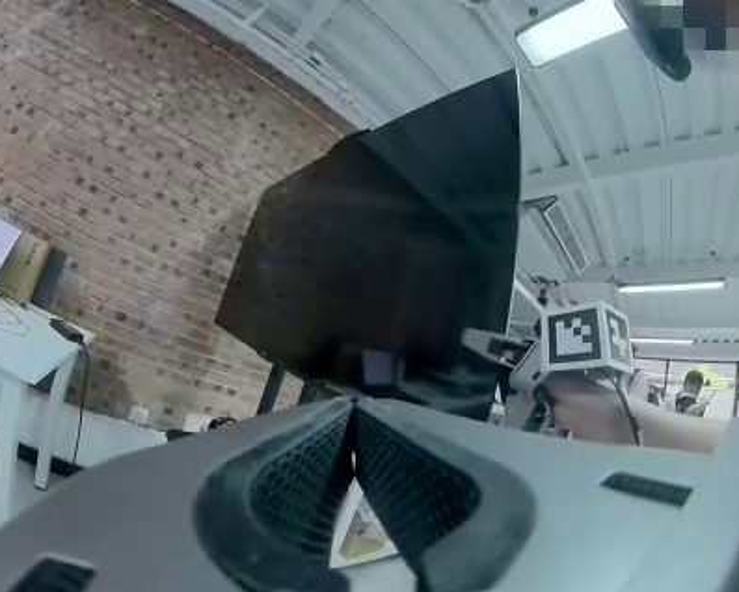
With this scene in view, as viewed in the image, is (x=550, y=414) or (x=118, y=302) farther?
(x=118, y=302)

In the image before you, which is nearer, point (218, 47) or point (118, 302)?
point (118, 302)

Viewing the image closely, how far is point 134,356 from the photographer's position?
1054 millimetres

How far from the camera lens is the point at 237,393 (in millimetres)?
1364

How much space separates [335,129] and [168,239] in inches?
49.00

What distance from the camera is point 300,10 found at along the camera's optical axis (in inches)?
48.01

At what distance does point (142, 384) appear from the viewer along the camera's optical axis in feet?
3.525

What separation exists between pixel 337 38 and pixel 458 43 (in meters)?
0.788

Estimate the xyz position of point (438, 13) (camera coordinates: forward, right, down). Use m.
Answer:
(1.106, 0.423, -1.555)

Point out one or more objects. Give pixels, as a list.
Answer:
- brick wall (86, 162)

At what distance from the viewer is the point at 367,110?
162.1 centimetres

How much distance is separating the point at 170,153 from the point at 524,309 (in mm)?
2710

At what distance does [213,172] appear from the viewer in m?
1.225

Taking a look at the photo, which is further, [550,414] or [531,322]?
[531,322]

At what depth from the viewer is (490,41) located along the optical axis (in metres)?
1.182

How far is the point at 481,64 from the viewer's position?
4.403ft

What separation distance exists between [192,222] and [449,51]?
1.787 metres

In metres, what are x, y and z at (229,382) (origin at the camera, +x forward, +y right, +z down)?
(1.340, -0.714, 0.463)
